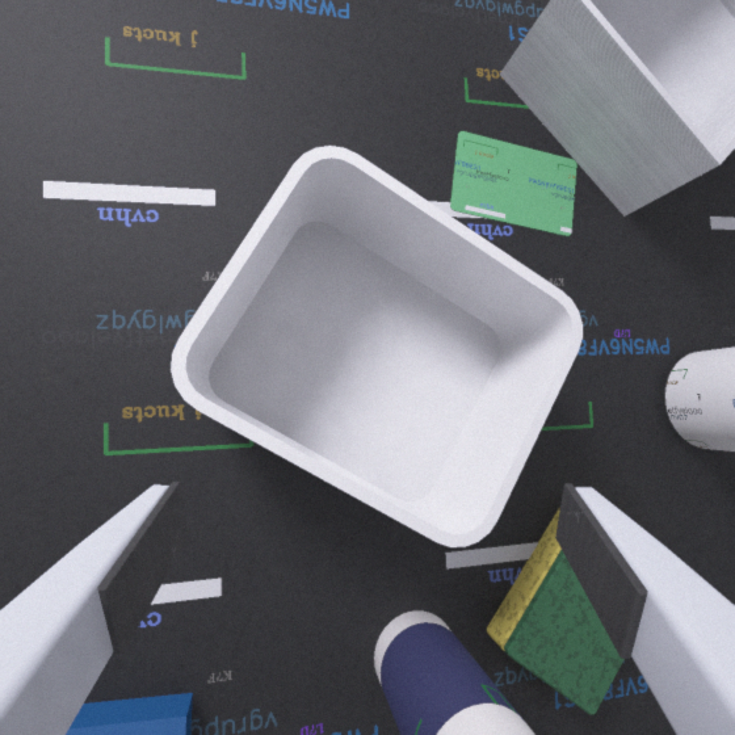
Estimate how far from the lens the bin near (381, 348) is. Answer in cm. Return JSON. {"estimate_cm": 27.4}
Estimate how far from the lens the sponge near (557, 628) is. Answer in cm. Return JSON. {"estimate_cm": 25.5}
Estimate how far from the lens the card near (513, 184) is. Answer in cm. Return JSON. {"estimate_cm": 30.4}
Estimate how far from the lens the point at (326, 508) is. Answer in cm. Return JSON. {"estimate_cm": 26.2}
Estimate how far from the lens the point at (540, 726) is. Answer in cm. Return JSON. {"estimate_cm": 27.7}
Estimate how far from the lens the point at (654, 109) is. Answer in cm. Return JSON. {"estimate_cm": 25.6}
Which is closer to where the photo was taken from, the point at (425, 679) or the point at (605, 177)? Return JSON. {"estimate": "point at (425, 679)"}
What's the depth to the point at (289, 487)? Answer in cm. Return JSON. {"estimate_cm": 25.9}
